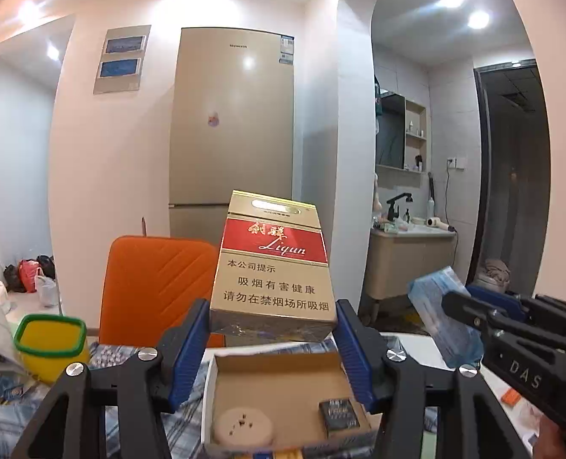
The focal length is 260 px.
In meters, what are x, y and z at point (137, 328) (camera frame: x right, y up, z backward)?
(-0.407, -0.278, -0.616)

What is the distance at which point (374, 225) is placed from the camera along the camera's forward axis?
149.6 cm

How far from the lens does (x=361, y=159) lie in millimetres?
1287

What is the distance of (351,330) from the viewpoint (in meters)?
0.09

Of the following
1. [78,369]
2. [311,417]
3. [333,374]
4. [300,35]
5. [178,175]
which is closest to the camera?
[78,369]

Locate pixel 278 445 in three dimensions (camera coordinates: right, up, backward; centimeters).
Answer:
(-0.1, -25.5, -23.0)

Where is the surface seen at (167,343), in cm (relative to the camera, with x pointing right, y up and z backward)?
(-3.8, -3.8, -7.5)

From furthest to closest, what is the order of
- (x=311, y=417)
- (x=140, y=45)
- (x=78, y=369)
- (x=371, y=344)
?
(x=140, y=45) → (x=311, y=417) → (x=371, y=344) → (x=78, y=369)

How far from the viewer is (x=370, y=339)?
84 millimetres

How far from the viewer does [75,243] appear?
127.9 cm

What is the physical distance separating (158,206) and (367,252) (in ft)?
4.05

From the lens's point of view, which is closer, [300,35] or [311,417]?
[311,417]

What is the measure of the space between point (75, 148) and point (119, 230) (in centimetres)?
61.2

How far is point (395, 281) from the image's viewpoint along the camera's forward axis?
58.90 inches

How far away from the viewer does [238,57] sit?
940 millimetres

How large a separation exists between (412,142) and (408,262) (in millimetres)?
1021

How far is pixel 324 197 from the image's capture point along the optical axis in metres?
1.38

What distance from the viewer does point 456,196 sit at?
1.76 m

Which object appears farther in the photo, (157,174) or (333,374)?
(157,174)

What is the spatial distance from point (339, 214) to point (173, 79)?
1.26m

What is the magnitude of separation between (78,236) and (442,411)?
181.7 centimetres

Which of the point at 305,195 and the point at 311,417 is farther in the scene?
the point at 305,195

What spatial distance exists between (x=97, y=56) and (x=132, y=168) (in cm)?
86.2
